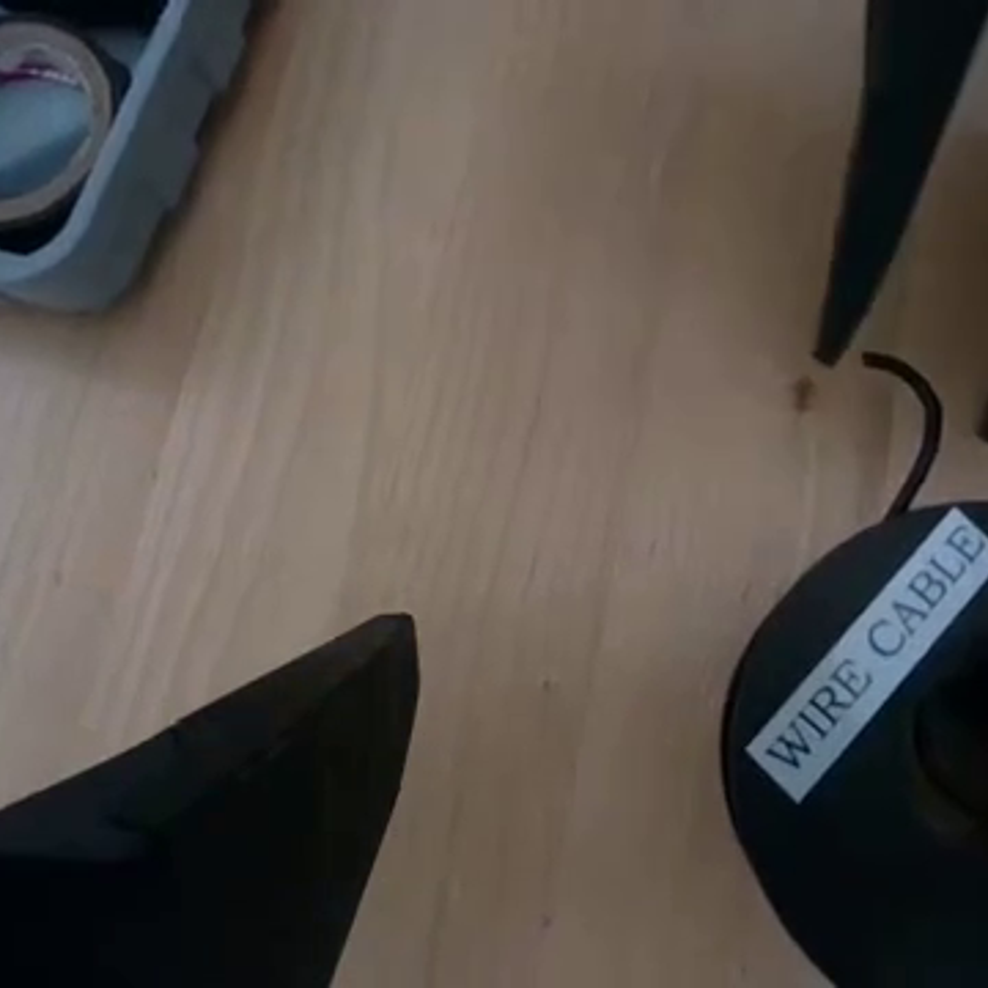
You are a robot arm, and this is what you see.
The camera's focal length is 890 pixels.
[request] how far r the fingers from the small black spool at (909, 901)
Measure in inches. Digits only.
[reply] 1.5
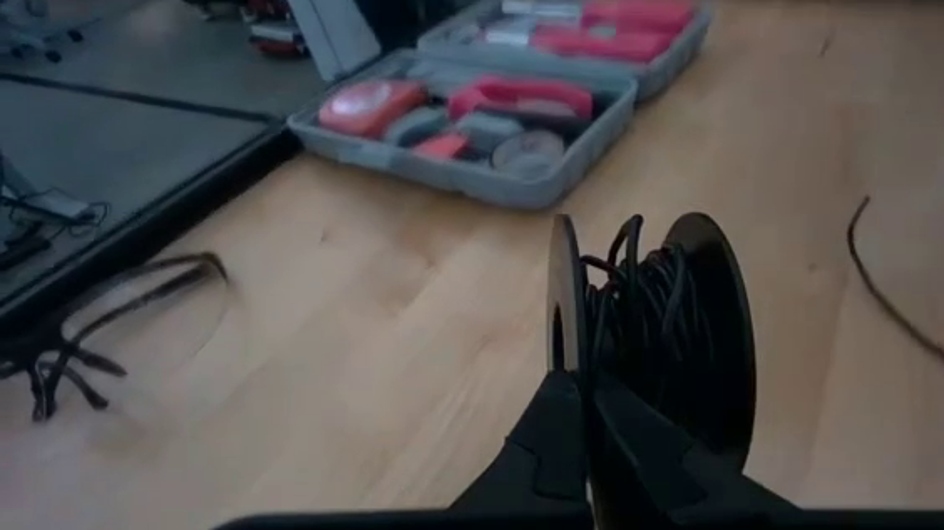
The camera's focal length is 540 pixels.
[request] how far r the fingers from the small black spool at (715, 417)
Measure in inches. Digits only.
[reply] 1.4
